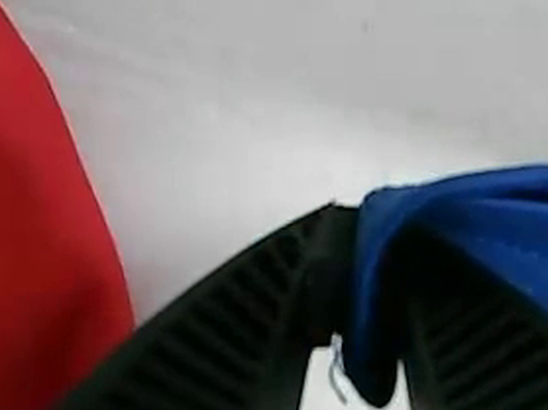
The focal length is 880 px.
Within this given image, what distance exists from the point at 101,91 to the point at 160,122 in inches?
0.63

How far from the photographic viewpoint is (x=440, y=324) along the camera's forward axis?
108mm

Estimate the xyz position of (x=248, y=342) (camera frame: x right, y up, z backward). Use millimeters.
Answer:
(-3, -16, -106)

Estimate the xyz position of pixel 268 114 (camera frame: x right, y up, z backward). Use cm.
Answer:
(-0.1, 2.0, -20.1)

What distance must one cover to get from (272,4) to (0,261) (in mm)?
78

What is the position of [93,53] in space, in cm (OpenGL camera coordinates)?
(-4.2, 3.5, -21.1)

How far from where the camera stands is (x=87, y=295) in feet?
0.656

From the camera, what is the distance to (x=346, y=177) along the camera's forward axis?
0.197 meters

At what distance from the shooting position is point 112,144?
0.693ft

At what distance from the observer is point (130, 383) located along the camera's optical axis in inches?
3.95

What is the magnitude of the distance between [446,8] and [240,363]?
0.112 m

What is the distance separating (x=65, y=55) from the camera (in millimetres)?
213

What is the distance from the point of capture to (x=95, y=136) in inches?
8.35

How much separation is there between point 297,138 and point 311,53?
0.019 m

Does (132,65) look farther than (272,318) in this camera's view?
Yes

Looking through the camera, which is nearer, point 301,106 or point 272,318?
point 272,318

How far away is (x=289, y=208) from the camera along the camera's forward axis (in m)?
0.201

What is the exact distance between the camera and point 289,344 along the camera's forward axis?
0.112m

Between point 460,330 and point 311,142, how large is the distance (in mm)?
98

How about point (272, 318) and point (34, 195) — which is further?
point (34, 195)
